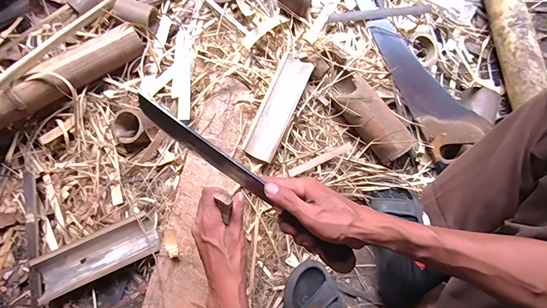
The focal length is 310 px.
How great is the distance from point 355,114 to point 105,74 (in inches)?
21.68

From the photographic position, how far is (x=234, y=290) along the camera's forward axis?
1.223 ft

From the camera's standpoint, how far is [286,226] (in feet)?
1.216

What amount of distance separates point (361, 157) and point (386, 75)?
198 millimetres

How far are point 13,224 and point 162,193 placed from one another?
304mm

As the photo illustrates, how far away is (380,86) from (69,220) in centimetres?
73.2

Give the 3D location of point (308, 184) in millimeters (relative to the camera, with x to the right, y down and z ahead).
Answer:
(40, 35, 362)

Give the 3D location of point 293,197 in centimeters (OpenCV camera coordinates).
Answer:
(2.2, 4.8, 34.4)

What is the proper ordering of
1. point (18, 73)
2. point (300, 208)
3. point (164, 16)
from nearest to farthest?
point (300, 208) → point (18, 73) → point (164, 16)

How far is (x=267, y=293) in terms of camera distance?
2.022ft

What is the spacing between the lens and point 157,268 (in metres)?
0.574

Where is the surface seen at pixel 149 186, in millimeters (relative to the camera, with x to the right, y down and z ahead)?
(-259, 69, 655)

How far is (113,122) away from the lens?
0.665 metres

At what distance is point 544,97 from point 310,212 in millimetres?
333

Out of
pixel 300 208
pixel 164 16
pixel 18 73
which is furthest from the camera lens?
pixel 164 16

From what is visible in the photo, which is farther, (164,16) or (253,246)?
(164,16)

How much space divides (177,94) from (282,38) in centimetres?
26.1

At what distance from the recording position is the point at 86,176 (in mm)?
652

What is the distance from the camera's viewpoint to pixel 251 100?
64.7cm

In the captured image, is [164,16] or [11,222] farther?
[164,16]

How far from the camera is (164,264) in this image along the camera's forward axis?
57.8cm

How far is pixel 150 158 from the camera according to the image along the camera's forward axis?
2.195ft
